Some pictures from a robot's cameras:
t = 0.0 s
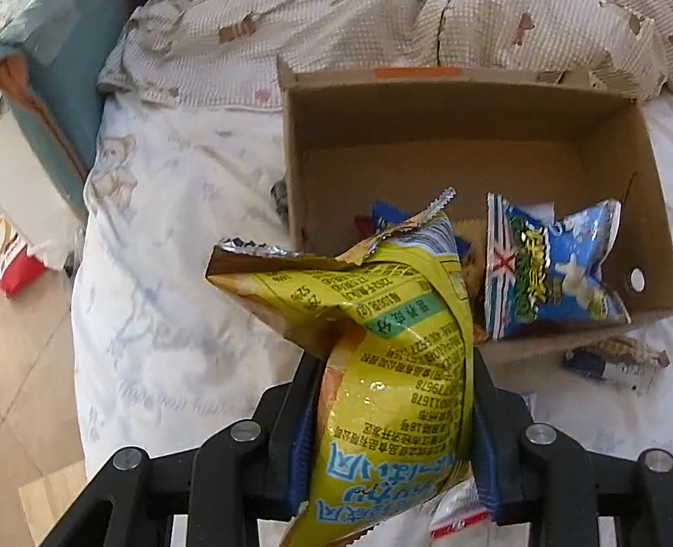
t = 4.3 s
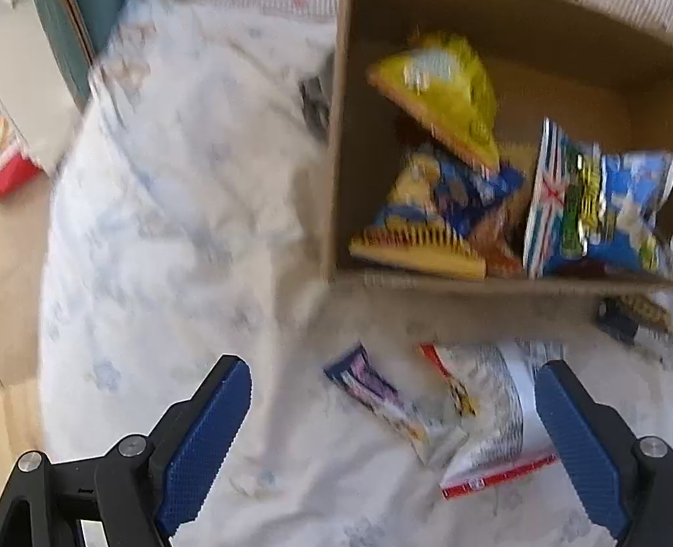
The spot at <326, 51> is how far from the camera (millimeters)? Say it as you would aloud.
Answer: three hundred eighty-four millimetres
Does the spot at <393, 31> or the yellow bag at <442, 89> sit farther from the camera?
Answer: the spot at <393, 31>
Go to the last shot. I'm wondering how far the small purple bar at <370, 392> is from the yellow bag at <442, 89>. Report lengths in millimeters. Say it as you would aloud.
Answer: one hundred seventy-nine millimetres
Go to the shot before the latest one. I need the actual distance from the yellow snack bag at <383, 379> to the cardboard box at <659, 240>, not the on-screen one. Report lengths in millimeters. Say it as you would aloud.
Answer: two hundred ninety-seven millimetres
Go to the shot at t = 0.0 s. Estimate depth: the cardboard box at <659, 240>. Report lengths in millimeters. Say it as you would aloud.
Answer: two hundred forty-four millimetres
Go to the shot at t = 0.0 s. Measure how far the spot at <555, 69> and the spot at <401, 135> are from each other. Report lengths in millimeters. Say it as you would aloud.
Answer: two hundred sixty-one millimetres
